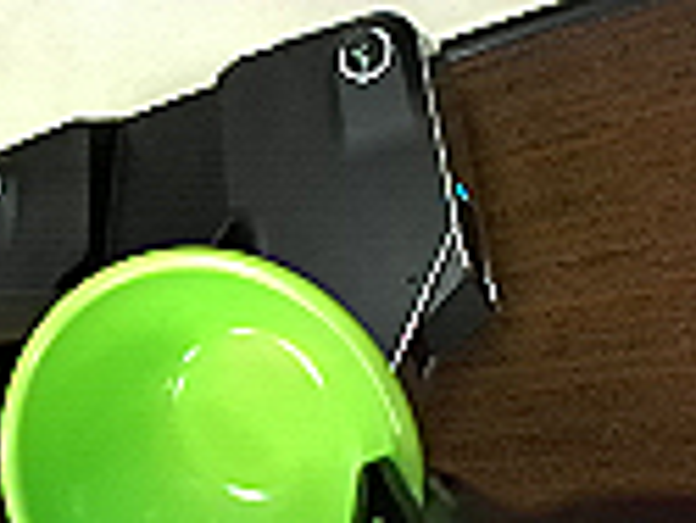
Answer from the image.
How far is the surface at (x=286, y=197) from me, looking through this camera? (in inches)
About 19.8 inches
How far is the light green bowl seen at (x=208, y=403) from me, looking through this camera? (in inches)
About 6.9 inches
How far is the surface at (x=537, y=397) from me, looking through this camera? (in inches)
About 27.0 inches
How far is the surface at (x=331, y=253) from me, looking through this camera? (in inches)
About 18.7 inches
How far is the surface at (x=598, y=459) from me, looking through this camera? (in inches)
About 27.0 inches
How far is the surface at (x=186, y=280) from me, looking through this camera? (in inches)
About 6.2 inches
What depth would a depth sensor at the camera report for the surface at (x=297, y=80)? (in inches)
About 20.6 inches
